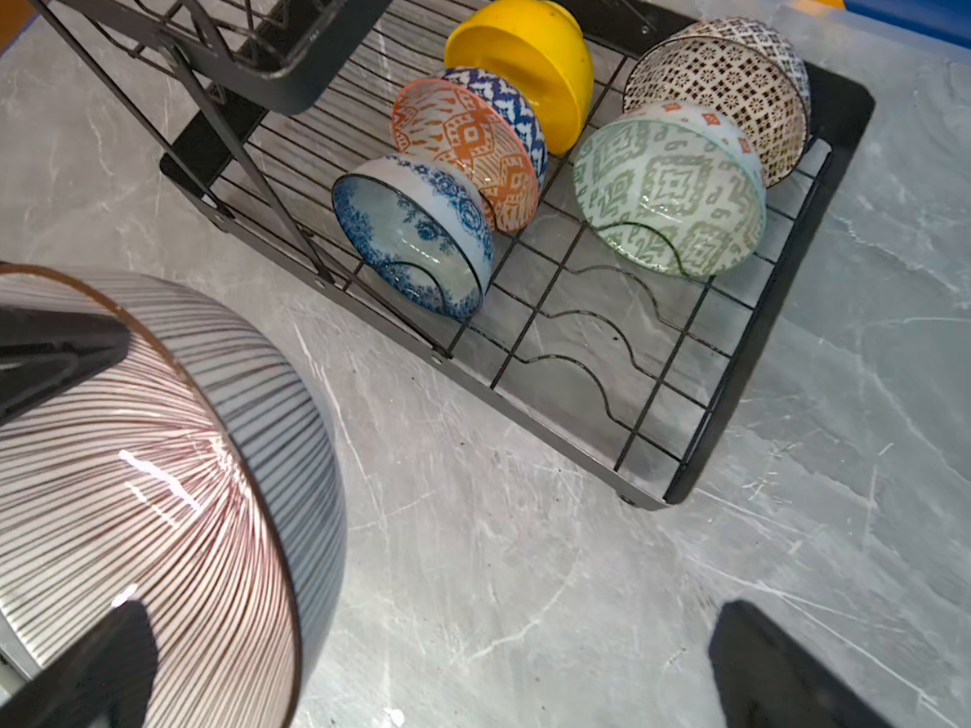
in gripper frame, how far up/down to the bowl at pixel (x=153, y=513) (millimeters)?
down 42
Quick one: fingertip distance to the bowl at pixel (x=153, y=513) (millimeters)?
119
